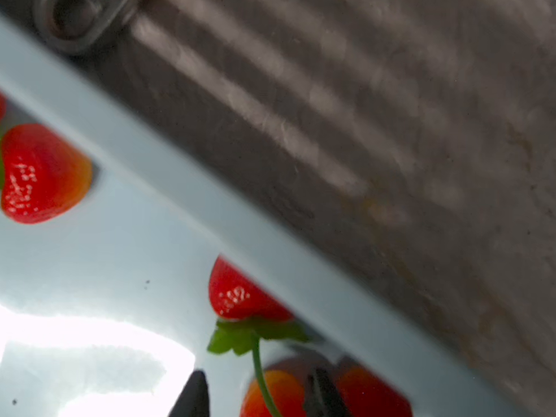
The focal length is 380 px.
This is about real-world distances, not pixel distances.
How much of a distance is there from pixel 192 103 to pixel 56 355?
0.09 metres

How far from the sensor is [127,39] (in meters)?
0.11

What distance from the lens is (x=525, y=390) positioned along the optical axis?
132mm

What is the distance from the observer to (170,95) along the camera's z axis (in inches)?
4.57

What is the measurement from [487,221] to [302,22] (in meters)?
0.08

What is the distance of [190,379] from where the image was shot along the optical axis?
92mm

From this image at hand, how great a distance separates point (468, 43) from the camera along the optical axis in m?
0.12

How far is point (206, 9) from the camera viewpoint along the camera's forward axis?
0.11 metres

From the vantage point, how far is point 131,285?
0.12 meters

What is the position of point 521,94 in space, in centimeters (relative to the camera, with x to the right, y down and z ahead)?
(7.7, -3.4, 12.2)

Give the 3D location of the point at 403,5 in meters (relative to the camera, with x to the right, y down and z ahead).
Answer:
(0.039, -0.059, 0.116)

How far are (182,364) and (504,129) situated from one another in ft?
0.41

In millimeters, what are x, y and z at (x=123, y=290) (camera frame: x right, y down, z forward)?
(-49, 24, 121)

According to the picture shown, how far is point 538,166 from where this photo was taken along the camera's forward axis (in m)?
0.12

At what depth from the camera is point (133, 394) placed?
125mm

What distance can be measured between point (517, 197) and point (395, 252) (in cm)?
4.3

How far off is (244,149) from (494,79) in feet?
0.27

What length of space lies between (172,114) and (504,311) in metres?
0.12
